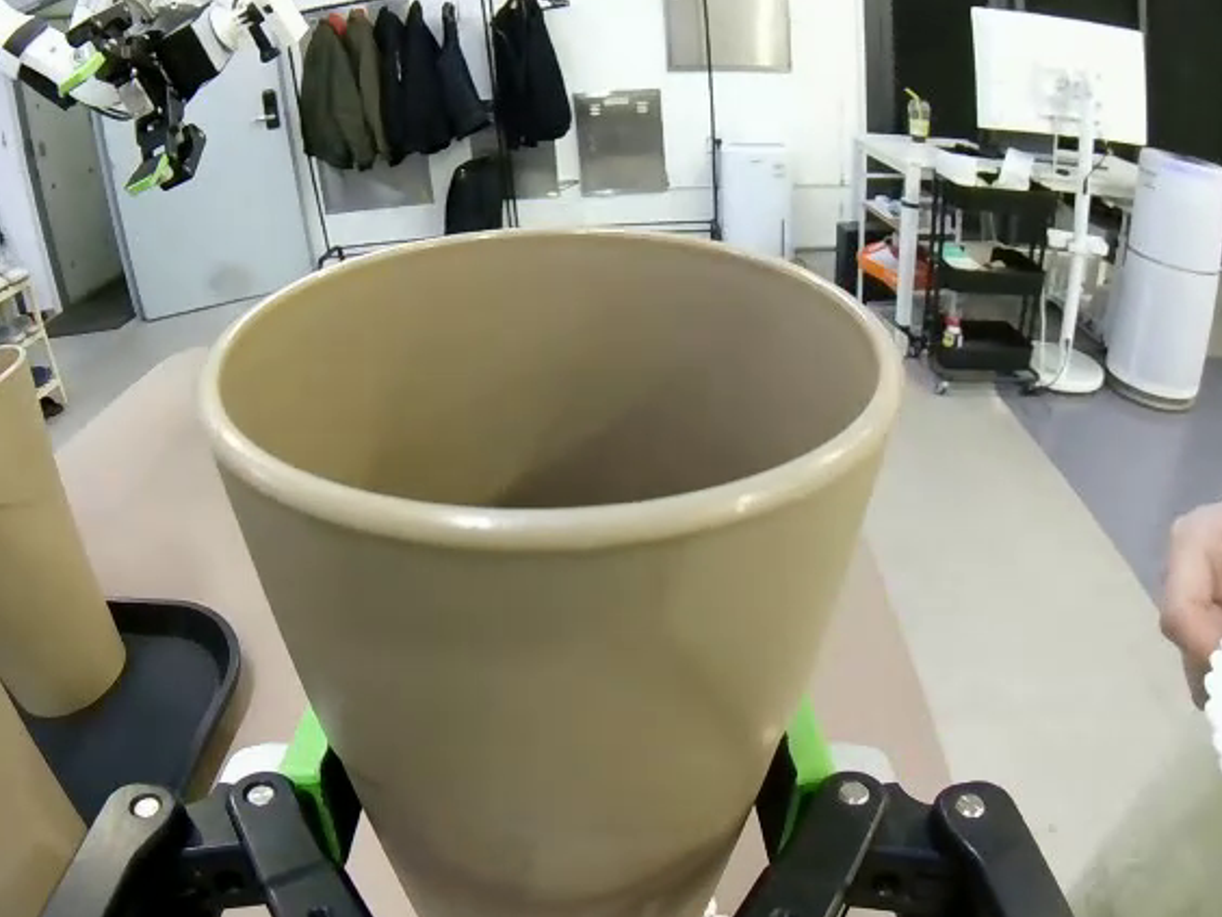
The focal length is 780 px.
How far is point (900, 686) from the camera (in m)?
0.290
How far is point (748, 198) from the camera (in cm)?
344.5
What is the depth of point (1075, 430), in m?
2.044
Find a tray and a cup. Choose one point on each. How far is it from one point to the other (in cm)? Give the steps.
Tray: pixel (144, 735), depth ≈ 30.0 cm
Cup: pixel (549, 475), depth ≈ 13.5 cm
Difference across the image ≈ 21.2 cm
Depth difference = 30.0 − 13.5 = 16.5 cm
Total distance = √(difference across the image² + depth difference²) = √(21.2² + 16.5²) = 26.9 cm
